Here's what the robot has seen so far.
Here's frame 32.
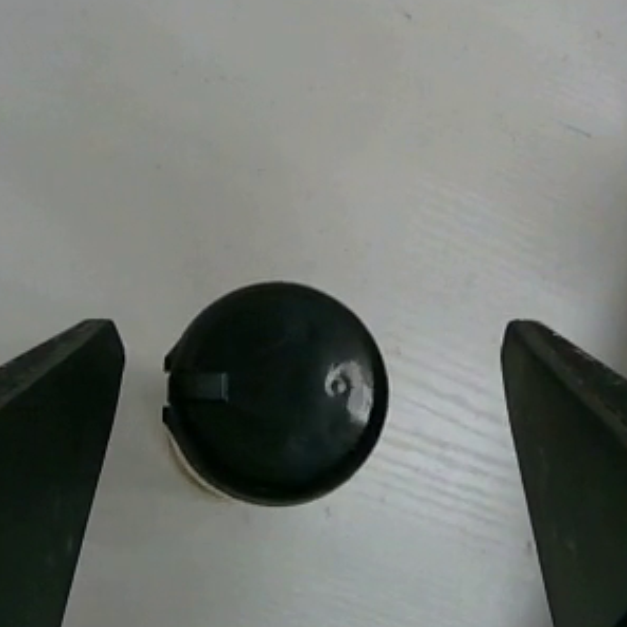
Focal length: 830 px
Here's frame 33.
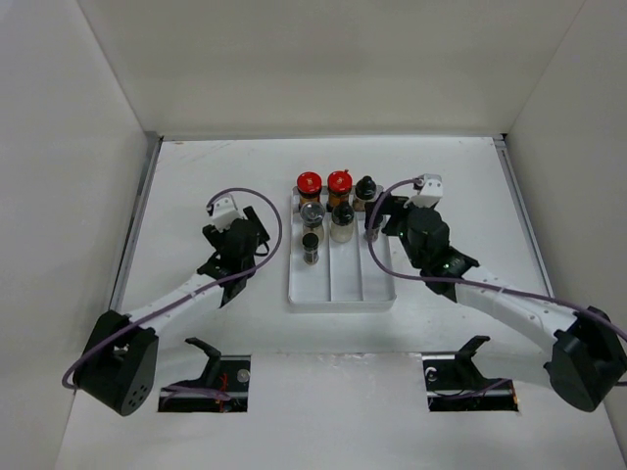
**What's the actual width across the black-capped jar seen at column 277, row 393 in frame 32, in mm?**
41 millimeters

